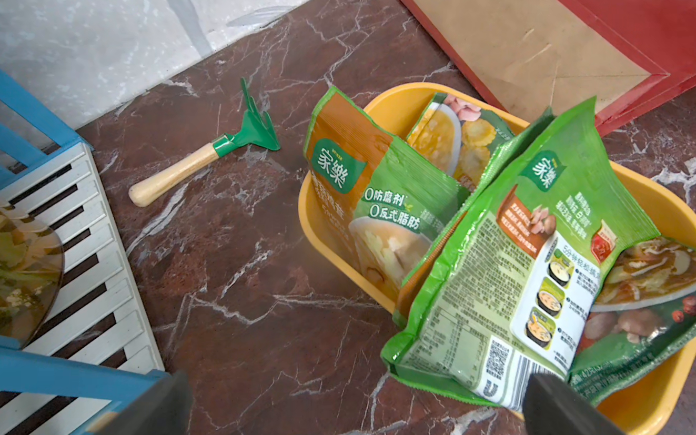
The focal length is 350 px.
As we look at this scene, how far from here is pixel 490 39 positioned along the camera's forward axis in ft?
1.160

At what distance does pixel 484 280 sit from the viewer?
18.2 centimetres

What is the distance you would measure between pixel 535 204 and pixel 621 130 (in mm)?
212

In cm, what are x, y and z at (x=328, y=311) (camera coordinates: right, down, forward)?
(-1.5, 6.9, 28.9)

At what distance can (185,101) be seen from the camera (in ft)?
1.397

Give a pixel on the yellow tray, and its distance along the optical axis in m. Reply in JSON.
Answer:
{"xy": [644, 417], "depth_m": 0.176}

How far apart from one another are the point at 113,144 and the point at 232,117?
14.4cm

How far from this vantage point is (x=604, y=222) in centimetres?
21.3

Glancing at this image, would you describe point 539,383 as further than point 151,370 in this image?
No

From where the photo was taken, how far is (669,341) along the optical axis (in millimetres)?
178

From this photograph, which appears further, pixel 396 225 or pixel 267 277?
pixel 267 277

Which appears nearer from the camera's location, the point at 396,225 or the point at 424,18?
the point at 396,225

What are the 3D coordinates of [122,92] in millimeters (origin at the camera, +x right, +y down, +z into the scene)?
(-297, -155, 463)

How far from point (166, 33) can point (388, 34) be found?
0.283 m

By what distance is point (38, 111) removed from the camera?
35.8 centimetres

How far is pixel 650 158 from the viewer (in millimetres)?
297

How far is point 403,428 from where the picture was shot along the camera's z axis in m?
0.247

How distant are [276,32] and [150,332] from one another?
358mm
